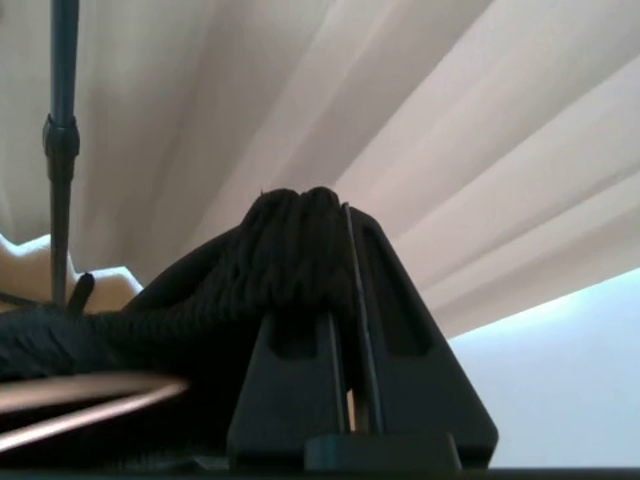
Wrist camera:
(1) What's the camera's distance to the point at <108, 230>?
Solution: I'd say 102.1 cm.
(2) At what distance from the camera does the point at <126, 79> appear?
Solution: Depth: 62.4 cm.
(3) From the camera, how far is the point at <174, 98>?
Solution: 66.5 cm from the camera.
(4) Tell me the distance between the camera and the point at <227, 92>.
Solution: It's roughly 63.2 cm from the lens.
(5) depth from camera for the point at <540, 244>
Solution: Depth: 83.5 cm.
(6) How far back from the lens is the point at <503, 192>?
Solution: The point at <503, 192> sits about 71.2 cm away.
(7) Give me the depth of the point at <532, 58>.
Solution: Maybe 51.3 cm.
